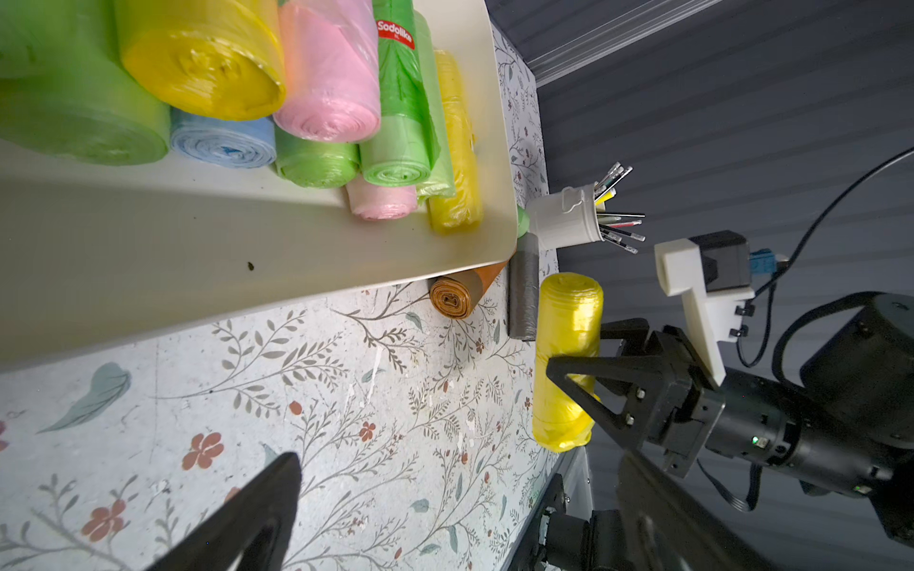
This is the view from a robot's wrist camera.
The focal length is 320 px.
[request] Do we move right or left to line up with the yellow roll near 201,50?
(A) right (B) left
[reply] (B) left
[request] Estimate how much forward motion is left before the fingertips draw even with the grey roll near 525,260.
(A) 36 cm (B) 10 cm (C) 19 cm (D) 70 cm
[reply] (A) 36 cm
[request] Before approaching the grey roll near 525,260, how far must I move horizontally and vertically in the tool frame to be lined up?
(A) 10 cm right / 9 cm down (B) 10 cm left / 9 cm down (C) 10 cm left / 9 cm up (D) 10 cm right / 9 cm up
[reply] (A) 10 cm right / 9 cm down
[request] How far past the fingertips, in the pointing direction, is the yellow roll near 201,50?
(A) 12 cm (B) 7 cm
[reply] (B) 7 cm
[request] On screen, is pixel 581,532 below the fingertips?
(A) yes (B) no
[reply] (A) yes
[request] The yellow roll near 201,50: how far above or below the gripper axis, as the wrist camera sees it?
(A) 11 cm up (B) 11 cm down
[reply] (A) 11 cm up
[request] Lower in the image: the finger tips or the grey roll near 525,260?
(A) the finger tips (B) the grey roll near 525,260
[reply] (A) the finger tips
